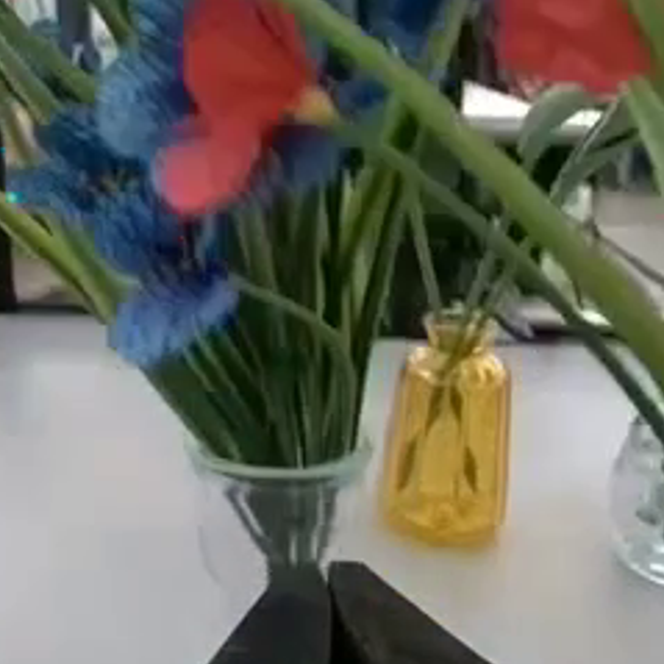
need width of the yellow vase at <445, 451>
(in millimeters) 57 mm
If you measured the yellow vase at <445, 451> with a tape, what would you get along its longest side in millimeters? 114 mm
